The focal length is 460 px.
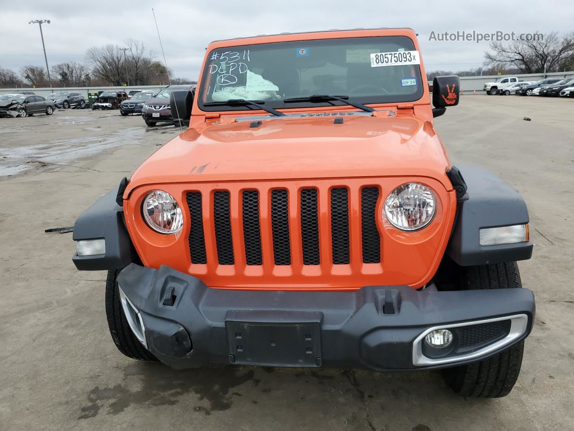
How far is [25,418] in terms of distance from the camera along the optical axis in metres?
2.34

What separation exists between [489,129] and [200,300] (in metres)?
13.7

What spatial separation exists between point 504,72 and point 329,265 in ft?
251

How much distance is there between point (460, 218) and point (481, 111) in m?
20.9

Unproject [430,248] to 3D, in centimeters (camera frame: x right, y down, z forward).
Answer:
(59, 13, 188)

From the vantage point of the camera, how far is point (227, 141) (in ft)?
7.77

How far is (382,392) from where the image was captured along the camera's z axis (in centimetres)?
242

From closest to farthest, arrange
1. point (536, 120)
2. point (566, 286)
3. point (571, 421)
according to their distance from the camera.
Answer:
1. point (571, 421)
2. point (566, 286)
3. point (536, 120)

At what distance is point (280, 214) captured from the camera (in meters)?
1.91

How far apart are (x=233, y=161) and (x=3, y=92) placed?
5781 centimetres

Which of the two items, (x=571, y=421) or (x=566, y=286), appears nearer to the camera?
(x=571, y=421)

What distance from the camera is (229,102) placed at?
3168 millimetres

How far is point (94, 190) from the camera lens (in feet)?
24.2

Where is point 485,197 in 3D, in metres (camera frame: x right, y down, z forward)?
(0.83, -0.07, 1.90)

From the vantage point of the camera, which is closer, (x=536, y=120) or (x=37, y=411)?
(x=37, y=411)

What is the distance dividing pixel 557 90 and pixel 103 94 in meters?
33.1

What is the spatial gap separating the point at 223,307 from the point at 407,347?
74 cm

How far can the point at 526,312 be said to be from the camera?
178cm

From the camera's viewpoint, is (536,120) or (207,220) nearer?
(207,220)

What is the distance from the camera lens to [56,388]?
258cm

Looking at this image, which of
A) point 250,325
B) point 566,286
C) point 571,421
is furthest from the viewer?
point 566,286

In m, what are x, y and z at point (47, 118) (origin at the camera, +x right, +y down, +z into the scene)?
(-13.52, -5.46, 25.73)

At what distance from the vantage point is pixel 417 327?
1728 mm
